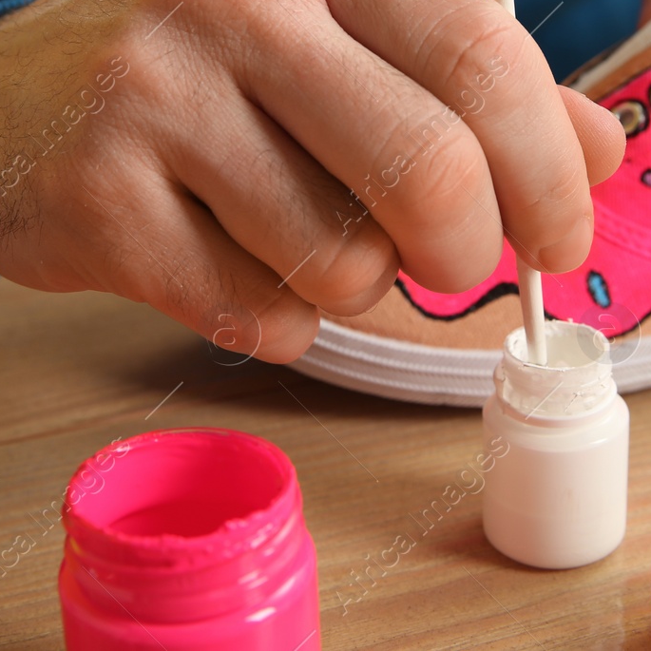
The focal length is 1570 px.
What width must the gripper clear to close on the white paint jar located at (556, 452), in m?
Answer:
Somewhere near 0.036 meters.
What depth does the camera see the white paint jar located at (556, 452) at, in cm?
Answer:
It's about 38.4 centimeters away.
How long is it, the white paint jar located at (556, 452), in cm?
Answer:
Around 6.1 centimeters long.
